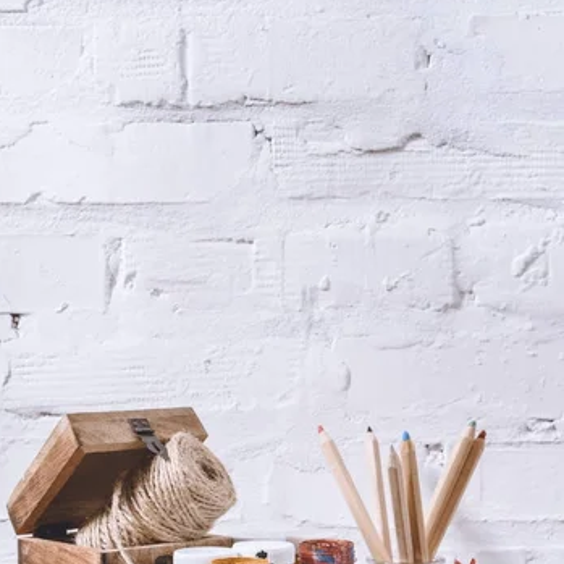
Looking at this photo, what's the depth of the open wooden box at [79, 498]? [meters] Digits only.
Answer: 1.24
Measure the open wooden box at [79, 498] to the wooden box lid at [88, 464], straight line. [meters] Digits only.
Answer: 0.04
